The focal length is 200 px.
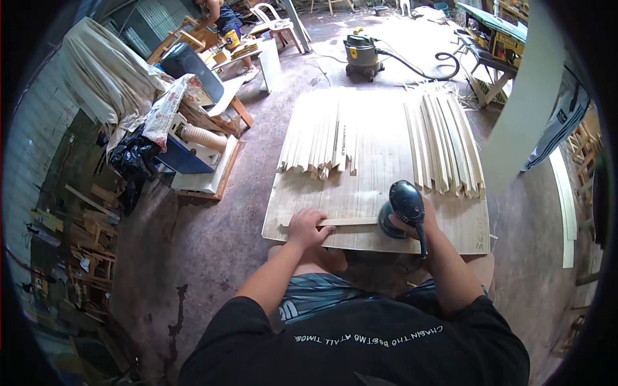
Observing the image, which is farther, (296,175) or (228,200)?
(228,200)

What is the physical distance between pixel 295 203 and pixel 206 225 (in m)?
1.125

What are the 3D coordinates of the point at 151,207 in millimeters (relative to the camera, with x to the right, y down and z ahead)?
(-1797, 94, 1837)

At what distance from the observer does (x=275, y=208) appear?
2.167 feet

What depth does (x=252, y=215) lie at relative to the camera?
1.358 metres

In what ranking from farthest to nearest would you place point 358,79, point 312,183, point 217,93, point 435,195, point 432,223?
point 358,79 > point 217,93 > point 312,183 > point 435,195 > point 432,223

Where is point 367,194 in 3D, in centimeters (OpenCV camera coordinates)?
(19.5, -1.6, 58.5)

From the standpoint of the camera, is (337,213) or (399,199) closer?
(399,199)

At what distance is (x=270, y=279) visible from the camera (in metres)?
0.433

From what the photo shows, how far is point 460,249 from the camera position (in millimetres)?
421

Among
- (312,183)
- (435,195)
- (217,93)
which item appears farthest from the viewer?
(217,93)

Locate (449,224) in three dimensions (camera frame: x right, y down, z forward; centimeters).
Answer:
(42.2, 7.4, 45.9)

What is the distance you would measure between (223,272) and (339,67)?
212.2 centimetres

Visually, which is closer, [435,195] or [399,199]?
[399,199]

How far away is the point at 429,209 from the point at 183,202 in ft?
6.478

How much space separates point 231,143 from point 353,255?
1.272m

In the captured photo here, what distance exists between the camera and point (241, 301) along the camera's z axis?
361 millimetres

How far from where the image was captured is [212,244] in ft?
4.457

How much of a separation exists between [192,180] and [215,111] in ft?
2.116

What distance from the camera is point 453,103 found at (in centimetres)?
53.0

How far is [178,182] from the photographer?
1658mm

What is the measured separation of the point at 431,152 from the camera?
1.741 feet

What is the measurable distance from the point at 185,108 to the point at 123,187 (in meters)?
2.219
